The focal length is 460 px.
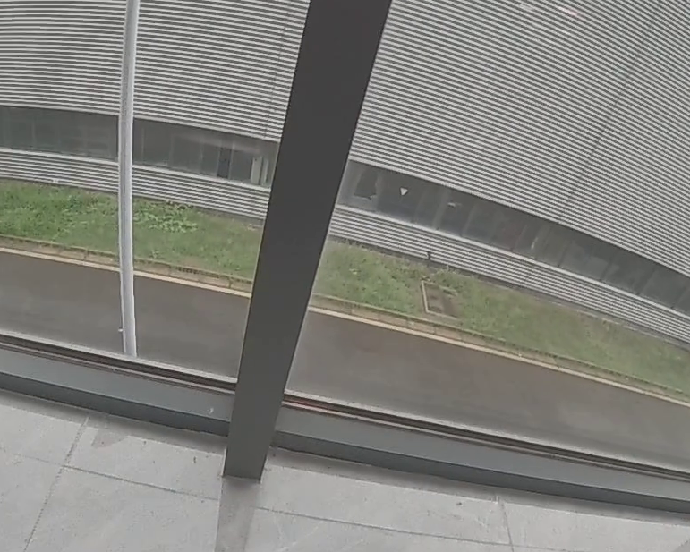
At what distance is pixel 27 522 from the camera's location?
52.4 centimetres

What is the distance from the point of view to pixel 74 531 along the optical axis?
0.539 metres

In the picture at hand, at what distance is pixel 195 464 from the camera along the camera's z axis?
0.702 meters

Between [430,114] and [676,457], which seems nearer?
[430,114]

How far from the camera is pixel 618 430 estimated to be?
896mm

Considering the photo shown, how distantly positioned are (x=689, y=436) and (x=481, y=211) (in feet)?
2.558

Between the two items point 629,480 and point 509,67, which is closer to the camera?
point 509,67

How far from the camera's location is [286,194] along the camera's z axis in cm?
47.0

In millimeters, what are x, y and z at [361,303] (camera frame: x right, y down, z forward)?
(26, 42, 733)

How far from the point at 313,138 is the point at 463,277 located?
364 millimetres

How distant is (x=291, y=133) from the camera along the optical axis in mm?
443

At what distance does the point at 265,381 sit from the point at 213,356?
235 millimetres

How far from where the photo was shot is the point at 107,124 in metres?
0.585

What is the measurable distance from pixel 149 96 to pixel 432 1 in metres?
0.358

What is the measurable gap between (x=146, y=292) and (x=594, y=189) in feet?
2.294

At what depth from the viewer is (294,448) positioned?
0.779m

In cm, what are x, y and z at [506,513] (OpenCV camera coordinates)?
(31.7, 43.1, 78.2)

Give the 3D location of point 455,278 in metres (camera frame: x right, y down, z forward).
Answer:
(0.169, 0.001, 0.713)

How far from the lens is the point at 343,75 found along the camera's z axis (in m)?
0.420

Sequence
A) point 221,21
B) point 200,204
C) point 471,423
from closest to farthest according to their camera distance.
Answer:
point 221,21 < point 200,204 < point 471,423

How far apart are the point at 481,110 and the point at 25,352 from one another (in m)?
0.848

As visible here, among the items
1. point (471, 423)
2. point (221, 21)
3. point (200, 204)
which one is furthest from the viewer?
point (471, 423)

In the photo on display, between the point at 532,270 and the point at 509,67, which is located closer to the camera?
the point at 509,67
